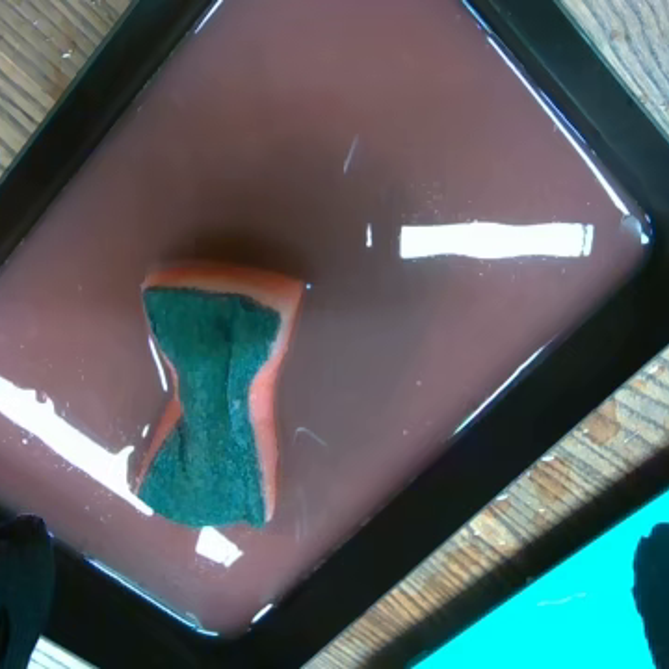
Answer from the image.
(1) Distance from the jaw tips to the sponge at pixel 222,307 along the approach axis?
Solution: 107 millimetres
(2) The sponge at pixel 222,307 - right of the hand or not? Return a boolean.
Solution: False
